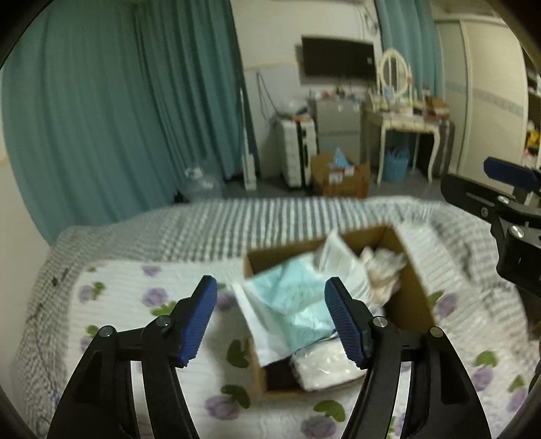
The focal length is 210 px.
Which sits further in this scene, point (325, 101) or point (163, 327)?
point (325, 101)

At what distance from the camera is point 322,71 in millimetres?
1458

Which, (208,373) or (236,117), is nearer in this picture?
(208,373)

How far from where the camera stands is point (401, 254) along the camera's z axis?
0.245 meters

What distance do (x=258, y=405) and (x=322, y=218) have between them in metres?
0.371

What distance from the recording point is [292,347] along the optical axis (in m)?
0.187

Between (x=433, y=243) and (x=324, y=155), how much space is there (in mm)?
1415

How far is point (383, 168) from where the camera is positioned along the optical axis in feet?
5.644

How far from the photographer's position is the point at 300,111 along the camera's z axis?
1.472m

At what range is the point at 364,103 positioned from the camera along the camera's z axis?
64.87 inches

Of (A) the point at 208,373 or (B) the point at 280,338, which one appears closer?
(B) the point at 280,338

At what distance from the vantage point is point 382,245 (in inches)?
11.72

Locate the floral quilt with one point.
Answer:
(128, 304)

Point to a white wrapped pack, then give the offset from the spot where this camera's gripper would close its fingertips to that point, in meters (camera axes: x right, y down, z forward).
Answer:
[325,366], offset (0.052, 0.093, 0.023)

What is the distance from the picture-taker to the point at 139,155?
4.521 ft

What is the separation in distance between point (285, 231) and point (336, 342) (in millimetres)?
274

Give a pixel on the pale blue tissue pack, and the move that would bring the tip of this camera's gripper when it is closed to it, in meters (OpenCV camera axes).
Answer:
[298,304], offset (0.031, 0.044, 0.069)

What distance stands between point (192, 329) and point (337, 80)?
2152 millimetres

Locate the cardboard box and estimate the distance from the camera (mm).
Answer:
(411, 297), 226 mm

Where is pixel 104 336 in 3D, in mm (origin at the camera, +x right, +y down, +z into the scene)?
(-67, 45, 57)

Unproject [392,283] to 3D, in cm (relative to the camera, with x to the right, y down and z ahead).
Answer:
(16.7, 7.7, 23.9)
